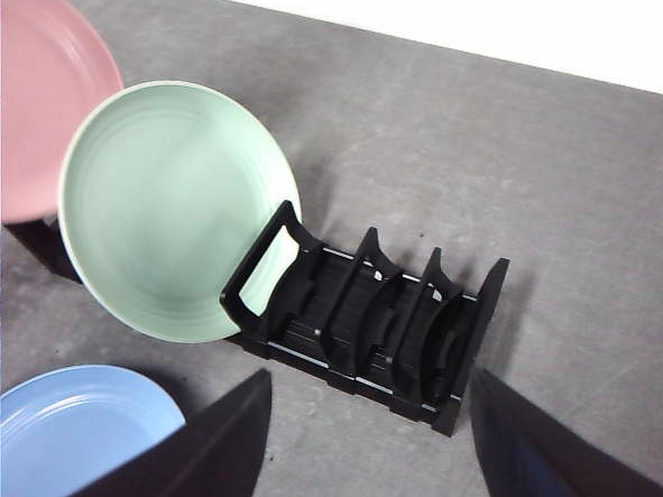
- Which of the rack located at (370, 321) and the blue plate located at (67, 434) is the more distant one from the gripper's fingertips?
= blue plate
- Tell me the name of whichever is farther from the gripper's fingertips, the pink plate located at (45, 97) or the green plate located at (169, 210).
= pink plate
